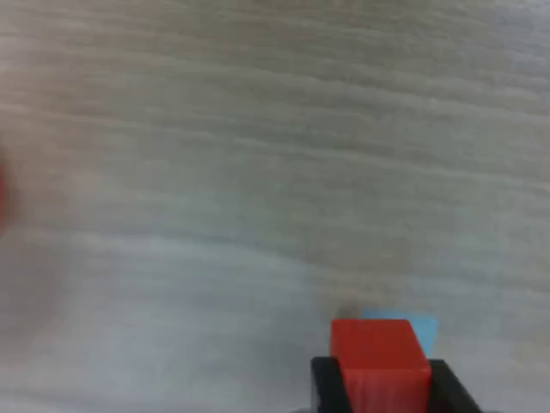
distance camera to pixel (148, 146) (cm): 16.7
3D dist pixel (307, 348) to pixel (347, 247) (cm): 4.5
depth to pixel (472, 102) (cm): 15.8
camera-to-pixel (278, 146) distance (cm): 16.6
camera depth of pixel (357, 179) (cm): 17.0
pixel (347, 247) depth (cm): 18.0
